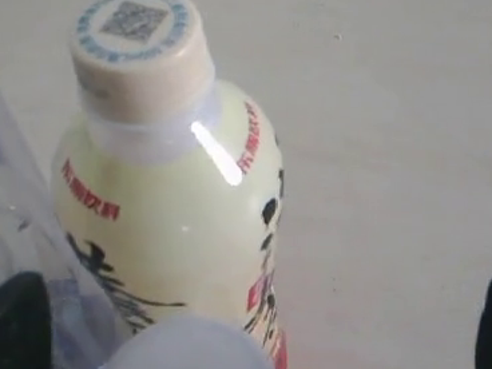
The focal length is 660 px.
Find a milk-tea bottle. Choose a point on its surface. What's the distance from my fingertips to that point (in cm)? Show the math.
Where the fingertips would meet: pixel (270, 319), depth ≈ 12.0 cm
Milk-tea bottle: pixel (175, 213), depth ≈ 15.9 cm
Ahead = object depth - fingertip depth = 15.9 - 12.0 = 3.9 cm
Right of the fingertips ≈ -2.3 cm
Down from the fingertips ≈ -1.5 cm
Total distance = √(ahead² + right² + down²) = √(3.9² + (-2.3)² + (-1.5)²) = 4.8 cm
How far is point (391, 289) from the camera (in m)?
0.332
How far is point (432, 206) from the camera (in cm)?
36.5
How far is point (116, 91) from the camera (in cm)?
14.0
